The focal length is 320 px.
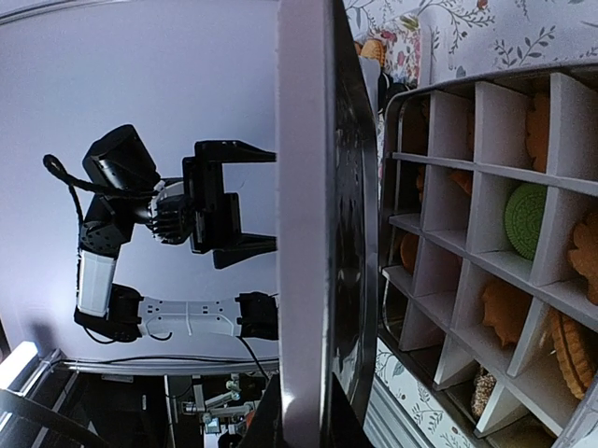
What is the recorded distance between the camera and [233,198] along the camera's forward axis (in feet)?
1.16

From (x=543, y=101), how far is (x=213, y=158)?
0.27 meters

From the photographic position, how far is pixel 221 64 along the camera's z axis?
713mm

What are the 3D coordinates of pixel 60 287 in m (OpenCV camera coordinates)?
(-0.666, 0.183, 0.699)

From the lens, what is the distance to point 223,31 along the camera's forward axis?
69.7 cm

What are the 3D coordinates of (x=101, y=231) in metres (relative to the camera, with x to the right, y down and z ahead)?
(-0.244, 0.012, 0.339)

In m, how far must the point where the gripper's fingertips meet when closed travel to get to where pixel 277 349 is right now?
0.83

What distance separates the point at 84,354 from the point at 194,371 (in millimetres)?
349

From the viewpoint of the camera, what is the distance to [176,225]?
0.24 metres

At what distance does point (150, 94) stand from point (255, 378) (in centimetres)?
124.0

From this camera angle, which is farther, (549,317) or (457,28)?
(457,28)

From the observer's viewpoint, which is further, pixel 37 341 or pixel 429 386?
pixel 37 341

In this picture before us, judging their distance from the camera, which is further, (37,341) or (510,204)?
(37,341)

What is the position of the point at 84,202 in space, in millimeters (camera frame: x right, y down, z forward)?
(-551, -51, 686)

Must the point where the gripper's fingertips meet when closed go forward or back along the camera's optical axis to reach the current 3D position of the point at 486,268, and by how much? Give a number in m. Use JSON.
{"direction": "forward", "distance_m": 0.042}

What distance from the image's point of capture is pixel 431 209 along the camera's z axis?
186 mm

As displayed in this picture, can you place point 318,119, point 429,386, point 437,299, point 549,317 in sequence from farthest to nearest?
point 437,299
point 429,386
point 549,317
point 318,119

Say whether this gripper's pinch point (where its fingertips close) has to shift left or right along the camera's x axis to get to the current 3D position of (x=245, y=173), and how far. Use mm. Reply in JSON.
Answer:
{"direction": "left", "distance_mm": 137}

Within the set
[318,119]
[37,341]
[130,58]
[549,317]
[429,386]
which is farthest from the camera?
[37,341]

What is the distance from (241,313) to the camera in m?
0.57

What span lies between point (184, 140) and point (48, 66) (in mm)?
465

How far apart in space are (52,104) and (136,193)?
24.17 inches

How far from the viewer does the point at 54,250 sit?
2.234 ft

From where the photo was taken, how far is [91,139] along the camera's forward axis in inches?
26.18

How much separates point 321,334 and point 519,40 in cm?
20.7

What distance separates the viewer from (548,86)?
0.11 metres

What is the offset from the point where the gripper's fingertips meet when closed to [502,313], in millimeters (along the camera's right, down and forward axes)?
(101, -6, 42)
